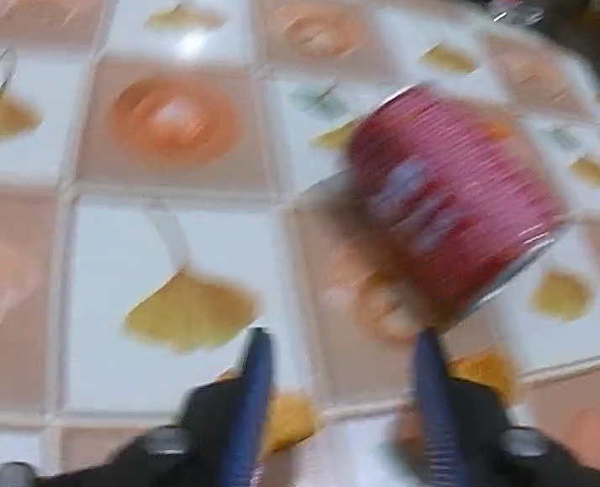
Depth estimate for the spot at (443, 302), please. 21.0 cm, roughly.
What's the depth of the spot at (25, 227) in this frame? 19.1 cm from the camera.
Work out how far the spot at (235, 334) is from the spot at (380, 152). About 9.4 cm apart.
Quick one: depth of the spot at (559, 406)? It's roughly 21.5 cm from the lens.
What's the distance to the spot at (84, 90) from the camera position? Around 24.2 cm.
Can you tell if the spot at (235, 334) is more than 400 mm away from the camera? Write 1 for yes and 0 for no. 0
